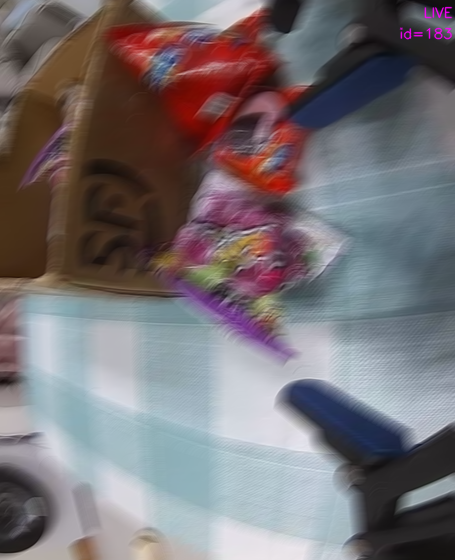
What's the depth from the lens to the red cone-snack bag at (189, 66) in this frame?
0.160 meters.
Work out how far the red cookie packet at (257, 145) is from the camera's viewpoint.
0.182 meters.
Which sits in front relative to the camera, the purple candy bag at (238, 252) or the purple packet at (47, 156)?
The purple candy bag.
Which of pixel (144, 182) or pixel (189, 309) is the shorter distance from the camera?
Pixel (144, 182).
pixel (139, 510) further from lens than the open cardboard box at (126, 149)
Yes.
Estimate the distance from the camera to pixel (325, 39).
0.193 meters.
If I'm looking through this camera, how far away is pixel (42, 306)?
0.402 meters.
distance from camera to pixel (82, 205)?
0.145 meters.
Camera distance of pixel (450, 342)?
0.143 meters.
